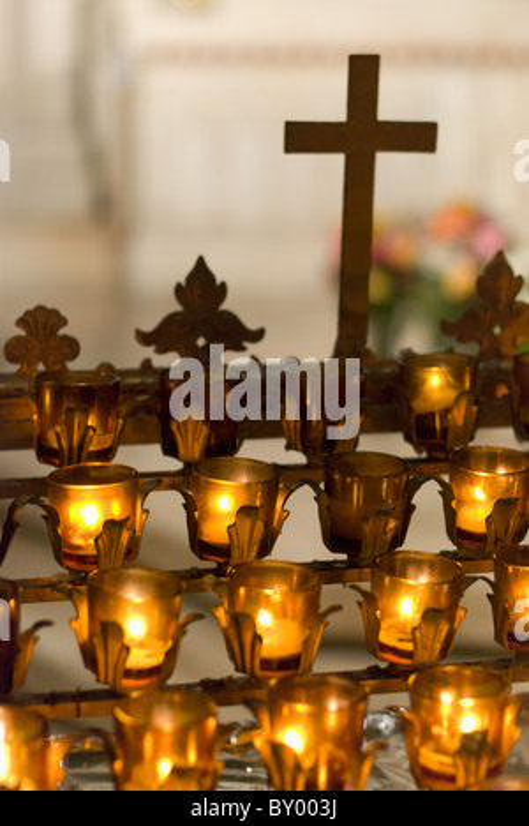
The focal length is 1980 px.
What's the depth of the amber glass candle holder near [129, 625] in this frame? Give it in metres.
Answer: About 1.22 meters
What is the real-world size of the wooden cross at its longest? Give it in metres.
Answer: About 0.24 meters
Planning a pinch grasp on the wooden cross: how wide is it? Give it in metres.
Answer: About 0.12 meters
